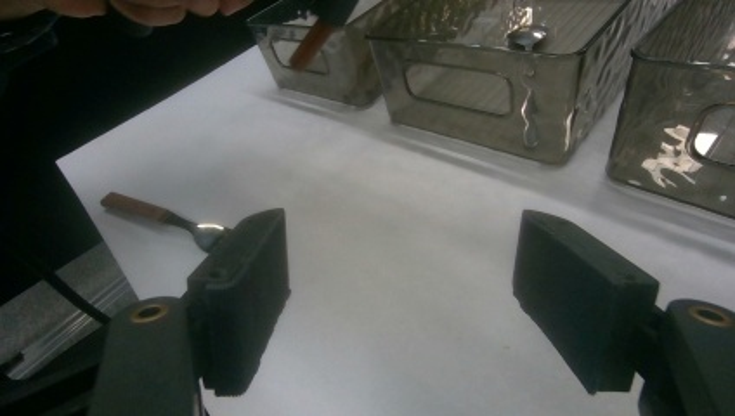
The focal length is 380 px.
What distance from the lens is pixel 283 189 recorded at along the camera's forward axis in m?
0.301

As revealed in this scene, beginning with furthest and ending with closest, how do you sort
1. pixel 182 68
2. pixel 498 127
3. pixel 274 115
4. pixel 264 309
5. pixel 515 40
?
pixel 182 68, pixel 274 115, pixel 515 40, pixel 498 127, pixel 264 309

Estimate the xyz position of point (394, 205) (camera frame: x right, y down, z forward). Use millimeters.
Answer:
(19, -2, 257)

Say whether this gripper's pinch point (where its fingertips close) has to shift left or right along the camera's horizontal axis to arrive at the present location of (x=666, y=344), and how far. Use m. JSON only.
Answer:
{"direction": "right", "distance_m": 0.040}

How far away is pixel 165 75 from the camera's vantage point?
1.082 m

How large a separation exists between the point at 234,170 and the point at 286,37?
13.7 cm

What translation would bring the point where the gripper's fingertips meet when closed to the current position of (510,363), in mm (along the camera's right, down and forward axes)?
(56, 64, 57)

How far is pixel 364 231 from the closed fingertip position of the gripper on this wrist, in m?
0.137

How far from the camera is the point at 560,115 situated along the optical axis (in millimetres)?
217

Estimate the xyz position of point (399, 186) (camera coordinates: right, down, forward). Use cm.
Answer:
(2.3, -1.5, 27.0)

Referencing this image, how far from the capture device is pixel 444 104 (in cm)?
27.0

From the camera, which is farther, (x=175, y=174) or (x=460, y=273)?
(x=175, y=174)

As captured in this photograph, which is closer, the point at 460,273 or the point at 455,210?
the point at 460,273

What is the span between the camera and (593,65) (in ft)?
0.679

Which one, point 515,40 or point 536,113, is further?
point 515,40

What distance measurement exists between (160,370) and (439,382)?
147 mm

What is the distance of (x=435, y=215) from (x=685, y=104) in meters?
0.133

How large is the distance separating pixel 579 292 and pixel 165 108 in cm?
52.6

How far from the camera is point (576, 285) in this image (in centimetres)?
7.6

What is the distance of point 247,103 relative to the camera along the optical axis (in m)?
0.430

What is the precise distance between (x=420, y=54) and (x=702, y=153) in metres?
0.163

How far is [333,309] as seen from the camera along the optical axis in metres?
0.213

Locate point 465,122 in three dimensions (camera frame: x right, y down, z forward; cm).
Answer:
(6.9, -6.0, 26.6)

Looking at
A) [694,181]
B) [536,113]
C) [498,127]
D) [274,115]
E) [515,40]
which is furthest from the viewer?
[274,115]

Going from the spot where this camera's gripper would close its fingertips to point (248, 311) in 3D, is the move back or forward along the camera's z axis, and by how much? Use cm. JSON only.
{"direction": "back", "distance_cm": 4.1}

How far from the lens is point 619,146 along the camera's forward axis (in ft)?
0.673
